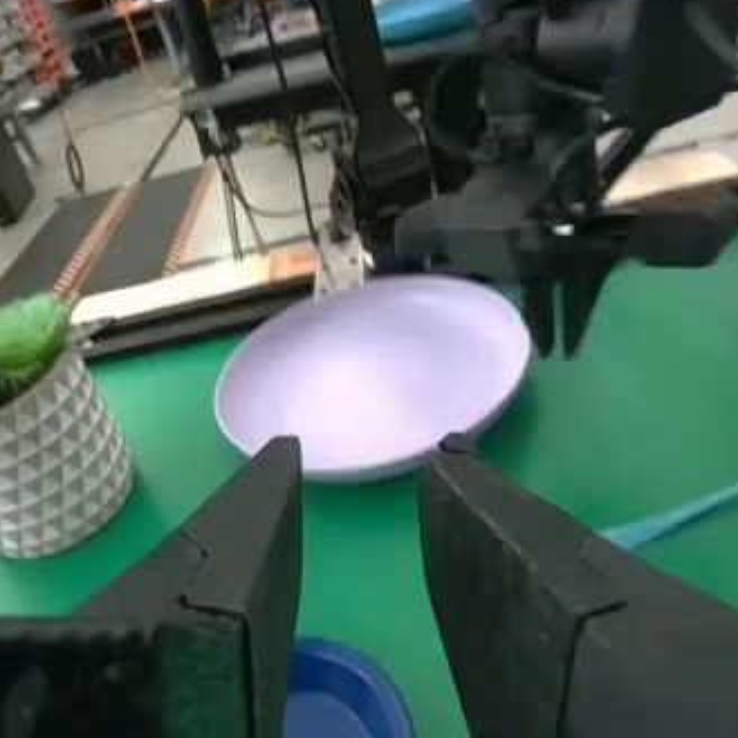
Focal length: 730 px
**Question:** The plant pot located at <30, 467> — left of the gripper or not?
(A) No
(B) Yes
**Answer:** (B)

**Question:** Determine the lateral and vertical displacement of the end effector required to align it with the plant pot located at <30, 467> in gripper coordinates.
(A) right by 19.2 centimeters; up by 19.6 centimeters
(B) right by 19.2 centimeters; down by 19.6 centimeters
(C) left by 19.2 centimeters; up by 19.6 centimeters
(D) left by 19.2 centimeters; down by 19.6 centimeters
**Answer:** (D)

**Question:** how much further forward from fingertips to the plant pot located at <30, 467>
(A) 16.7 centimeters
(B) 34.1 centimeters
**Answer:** (B)

